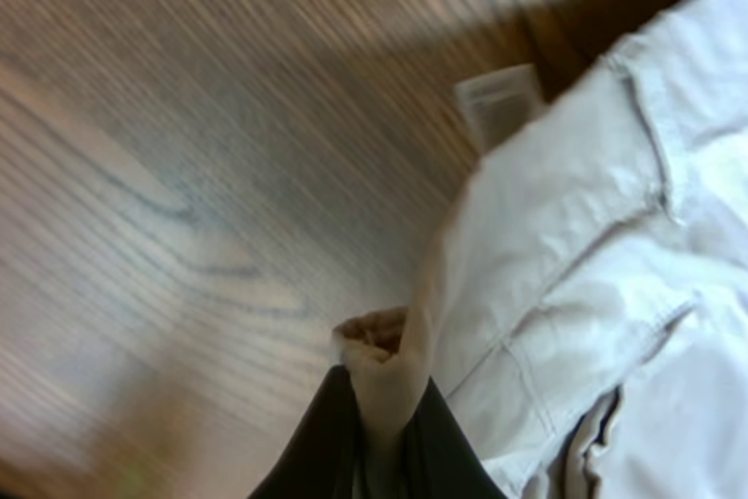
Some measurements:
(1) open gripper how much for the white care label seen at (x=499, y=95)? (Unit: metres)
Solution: 0.03 m
